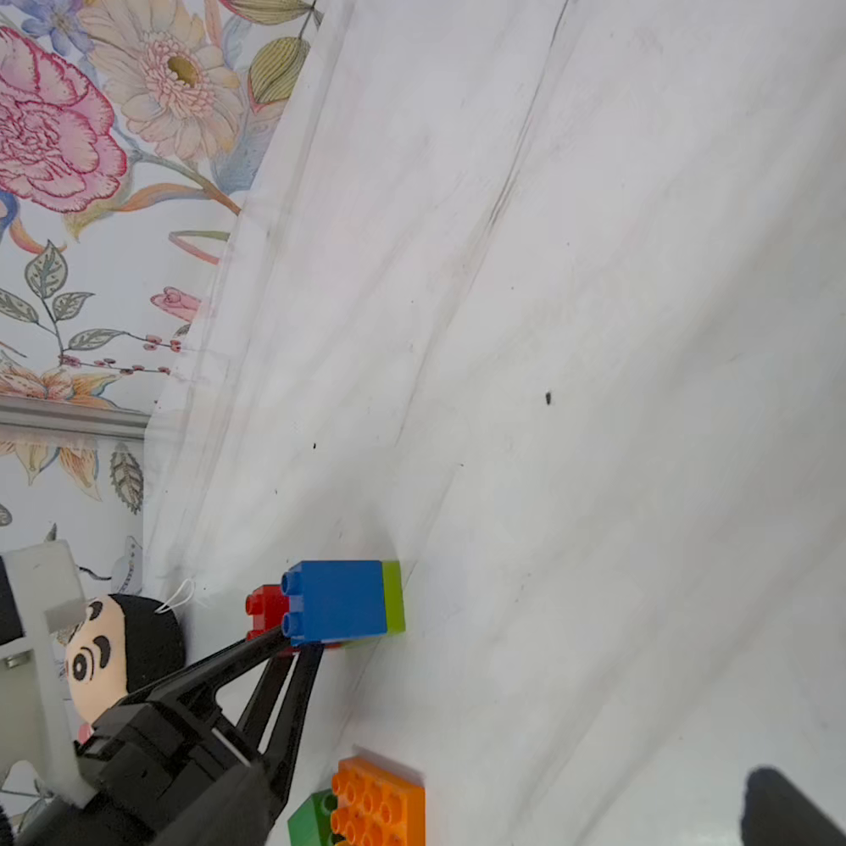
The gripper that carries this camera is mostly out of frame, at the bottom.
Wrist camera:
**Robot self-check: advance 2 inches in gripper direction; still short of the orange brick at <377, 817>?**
yes

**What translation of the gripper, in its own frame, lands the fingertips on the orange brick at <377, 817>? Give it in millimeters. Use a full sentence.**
In the tool frame, the offset from the fingertips to the orange brick at <377, 817> is 56 millimeters left, 145 millimeters down and 100 millimeters forward.

